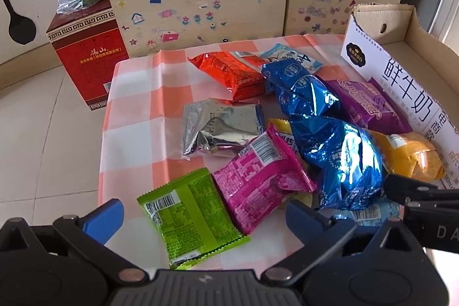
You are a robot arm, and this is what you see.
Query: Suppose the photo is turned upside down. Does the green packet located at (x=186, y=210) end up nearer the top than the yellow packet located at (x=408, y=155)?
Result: yes
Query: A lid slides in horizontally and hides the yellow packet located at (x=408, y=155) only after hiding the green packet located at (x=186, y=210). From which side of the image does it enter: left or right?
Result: left
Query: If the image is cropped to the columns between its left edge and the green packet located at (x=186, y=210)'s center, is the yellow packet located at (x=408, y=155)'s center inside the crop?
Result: no
